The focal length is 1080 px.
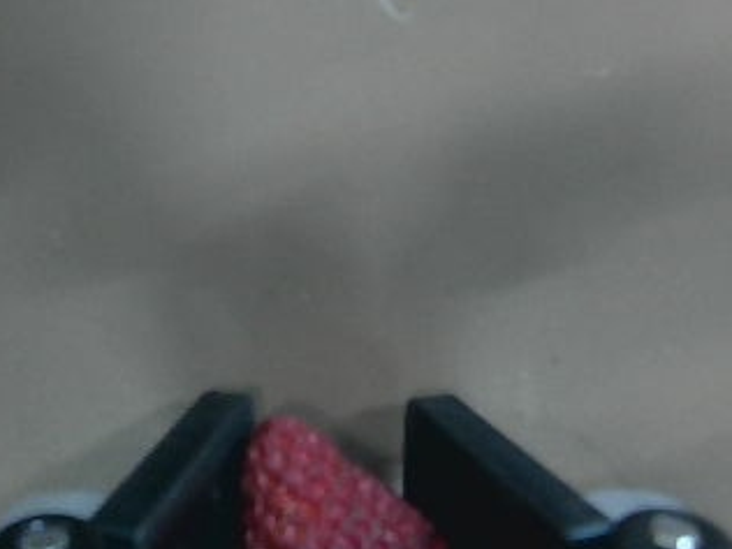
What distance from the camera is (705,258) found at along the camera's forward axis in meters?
0.150

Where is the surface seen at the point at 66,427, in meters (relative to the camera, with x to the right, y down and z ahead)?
(-0.041, 0.021, 0.148)

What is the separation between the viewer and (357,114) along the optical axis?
0.458 feet

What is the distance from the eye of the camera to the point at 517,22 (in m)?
0.138

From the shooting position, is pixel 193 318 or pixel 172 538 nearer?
pixel 172 538

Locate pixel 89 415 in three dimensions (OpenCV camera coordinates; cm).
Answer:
(-3.8, 1.9, 14.8)

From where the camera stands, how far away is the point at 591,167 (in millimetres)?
145

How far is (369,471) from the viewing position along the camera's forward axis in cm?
15.4

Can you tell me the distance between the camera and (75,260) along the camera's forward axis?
142 mm

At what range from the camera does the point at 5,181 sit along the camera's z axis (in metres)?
0.138

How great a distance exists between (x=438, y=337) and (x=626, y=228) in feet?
0.094

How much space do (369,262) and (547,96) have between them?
0.032 meters

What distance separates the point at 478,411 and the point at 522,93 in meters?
0.044

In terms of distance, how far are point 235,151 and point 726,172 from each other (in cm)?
6.4

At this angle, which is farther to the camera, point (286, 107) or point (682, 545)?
point (286, 107)

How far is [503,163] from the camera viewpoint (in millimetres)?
143

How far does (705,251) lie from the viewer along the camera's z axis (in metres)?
0.149

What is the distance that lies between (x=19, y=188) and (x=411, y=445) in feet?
0.204

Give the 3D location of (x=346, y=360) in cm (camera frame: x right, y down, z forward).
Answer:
(-0.3, 1.2, 14.9)

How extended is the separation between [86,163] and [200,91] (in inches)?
0.70
